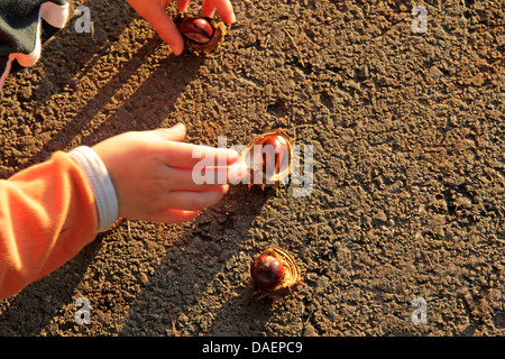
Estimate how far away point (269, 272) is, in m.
0.977
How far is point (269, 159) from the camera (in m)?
1.003
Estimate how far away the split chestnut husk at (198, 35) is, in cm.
102.7
